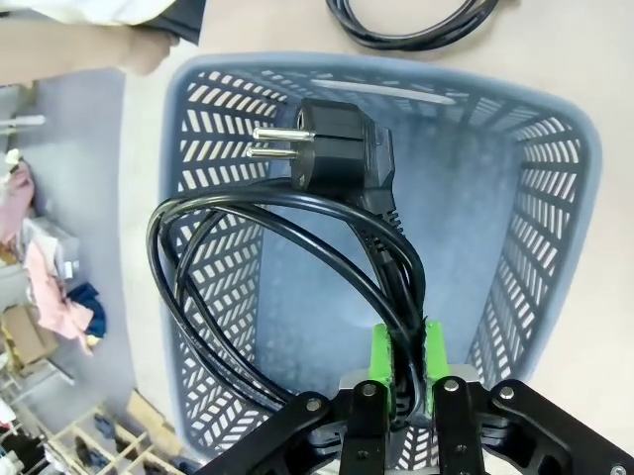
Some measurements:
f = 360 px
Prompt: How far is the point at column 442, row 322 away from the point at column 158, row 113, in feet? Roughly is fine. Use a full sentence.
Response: The point at column 442, row 322 and the point at column 158, row 113 are 5 feet apart.

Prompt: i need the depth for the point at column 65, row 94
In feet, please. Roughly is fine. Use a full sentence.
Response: The point at column 65, row 94 appears at a camera distance of 5 feet.

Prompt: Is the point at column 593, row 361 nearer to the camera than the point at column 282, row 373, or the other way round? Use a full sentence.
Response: Of the point at column 282, row 373 and the point at column 593, row 361, nearest the camera position is the point at column 593, row 361.

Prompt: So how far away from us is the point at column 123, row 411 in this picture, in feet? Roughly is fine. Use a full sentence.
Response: The photo places the point at column 123, row 411 at a depth of 7 feet.

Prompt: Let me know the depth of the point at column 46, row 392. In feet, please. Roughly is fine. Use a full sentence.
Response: From the lens, the point at column 46, row 392 is about 9 feet away.

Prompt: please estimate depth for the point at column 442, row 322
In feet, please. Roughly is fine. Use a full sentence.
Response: The camera is separated from the point at column 442, row 322 by 1 foot.

